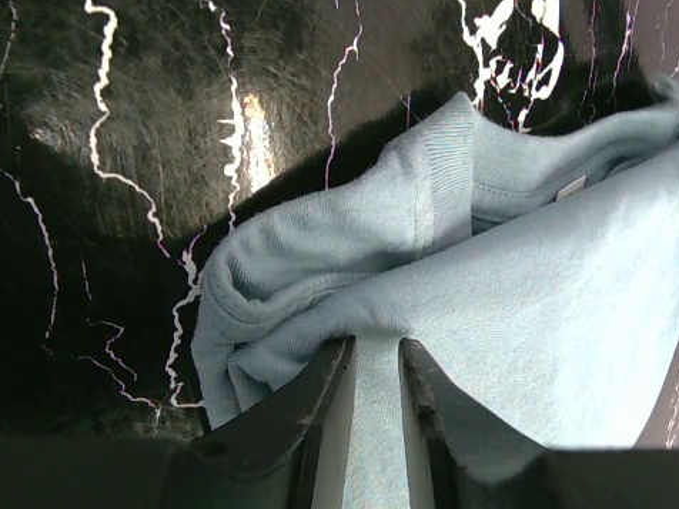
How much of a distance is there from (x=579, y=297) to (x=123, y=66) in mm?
158

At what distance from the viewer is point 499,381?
17.7 cm

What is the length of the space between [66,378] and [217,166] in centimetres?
5.1

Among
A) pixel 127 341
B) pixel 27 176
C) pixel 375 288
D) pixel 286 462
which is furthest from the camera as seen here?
pixel 375 288

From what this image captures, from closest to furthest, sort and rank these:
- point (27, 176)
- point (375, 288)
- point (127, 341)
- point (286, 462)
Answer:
point (286, 462) → point (27, 176) → point (127, 341) → point (375, 288)

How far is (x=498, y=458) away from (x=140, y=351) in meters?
0.079

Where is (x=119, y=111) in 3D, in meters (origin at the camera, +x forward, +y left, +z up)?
(0.102, 0.039, 0.025)

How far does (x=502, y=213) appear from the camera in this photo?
0.590 feet

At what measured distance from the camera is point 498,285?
0.521 ft

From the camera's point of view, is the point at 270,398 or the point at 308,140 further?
the point at 308,140

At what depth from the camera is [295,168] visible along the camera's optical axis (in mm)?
131

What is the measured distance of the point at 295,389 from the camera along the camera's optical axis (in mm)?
102

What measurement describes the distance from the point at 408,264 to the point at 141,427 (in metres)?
0.077

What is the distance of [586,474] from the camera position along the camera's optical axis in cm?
3.2

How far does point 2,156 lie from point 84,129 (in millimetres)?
13

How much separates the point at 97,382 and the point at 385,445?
7.8cm

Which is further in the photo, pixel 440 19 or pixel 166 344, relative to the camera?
pixel 440 19

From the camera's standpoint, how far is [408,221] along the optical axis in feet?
0.472

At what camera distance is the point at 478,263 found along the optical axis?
15.5 cm

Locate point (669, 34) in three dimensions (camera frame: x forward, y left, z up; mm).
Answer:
(247, -152, 101)

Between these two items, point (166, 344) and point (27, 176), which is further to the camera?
point (166, 344)

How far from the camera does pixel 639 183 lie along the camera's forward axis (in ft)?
0.651

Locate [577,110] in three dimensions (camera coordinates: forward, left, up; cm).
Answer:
(21.0, -9.2, 5.6)
